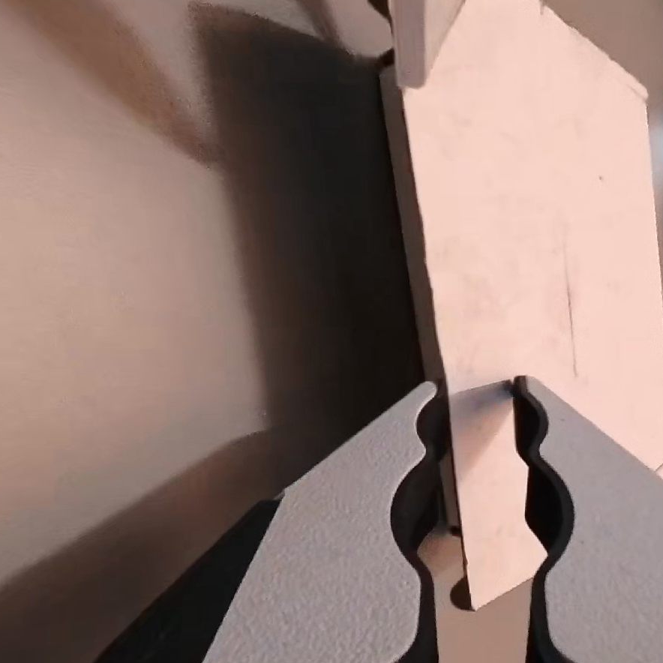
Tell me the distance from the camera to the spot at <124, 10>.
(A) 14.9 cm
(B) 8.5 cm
(A) 14.9 cm

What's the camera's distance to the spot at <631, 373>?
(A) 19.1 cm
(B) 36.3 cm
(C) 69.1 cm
(A) 19.1 cm

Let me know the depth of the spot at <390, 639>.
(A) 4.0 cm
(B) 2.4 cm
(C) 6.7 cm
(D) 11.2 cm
(C) 6.7 cm

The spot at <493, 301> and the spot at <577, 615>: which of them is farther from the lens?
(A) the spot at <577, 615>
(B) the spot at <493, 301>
(B) the spot at <493, 301>

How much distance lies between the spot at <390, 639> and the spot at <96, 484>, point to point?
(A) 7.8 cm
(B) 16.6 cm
(A) 7.8 cm

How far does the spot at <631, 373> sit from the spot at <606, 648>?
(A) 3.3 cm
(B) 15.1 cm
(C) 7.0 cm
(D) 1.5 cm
(B) 15.1 cm

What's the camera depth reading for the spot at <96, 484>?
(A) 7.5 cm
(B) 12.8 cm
(B) 12.8 cm

